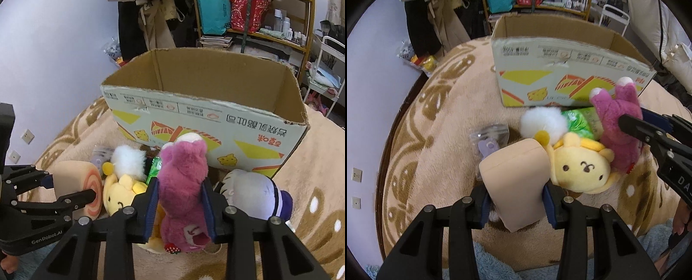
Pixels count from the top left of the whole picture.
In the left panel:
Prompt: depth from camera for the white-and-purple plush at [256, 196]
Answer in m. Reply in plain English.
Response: The white-and-purple plush at [256, 196] is at a depth of 0.116 m.

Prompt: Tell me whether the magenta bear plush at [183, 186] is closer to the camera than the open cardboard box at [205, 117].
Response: Yep.

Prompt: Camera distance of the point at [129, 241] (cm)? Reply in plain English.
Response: From the viewpoint of this photo, the point at [129, 241] is 5.9 cm away.

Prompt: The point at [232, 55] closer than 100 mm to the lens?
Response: Nope.

